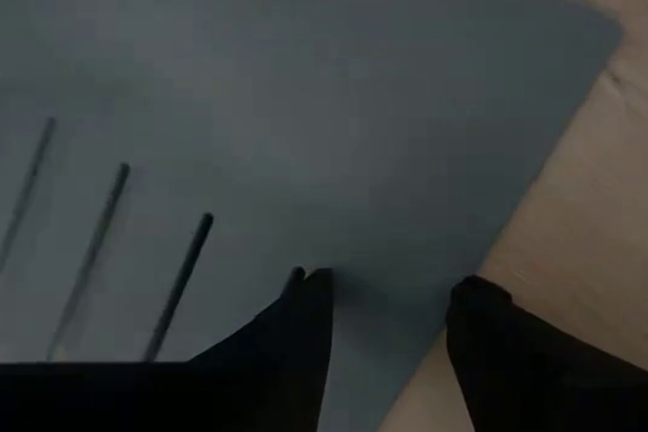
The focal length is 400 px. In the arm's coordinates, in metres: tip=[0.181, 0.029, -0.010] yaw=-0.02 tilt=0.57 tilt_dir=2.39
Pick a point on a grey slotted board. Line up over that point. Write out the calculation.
Grey slotted board: pixel (347, 122)
Going straight down, the gripper lands at: (393, 288)
Offset right in the image ≈ -0.013 m
Offset up in the image ≈ 0.047 m
Image right, in the arm's axes = (cos(yaw), sin(yaw)) = (cos(-0.02), sin(-0.02)) = (1.000, -0.020)
Image up, in the arm's axes = (-sin(yaw), cos(yaw)) = (0.020, 1.000)
Move = offset right * image right + offset up * image up = -0.013 * (1.000, -0.020) + 0.047 * (0.020, 1.000) = (-0.012, 0.047) m
New position = tip + move = (0.181, 0.029) + (-0.012, 0.047) = (0.169, 0.076) m
Length of the move = sqrt((-0.012)^2 + 0.047^2) = 0.049 m
Already lined up (within 0.02 m)? 0.049 >= 0.02, so no
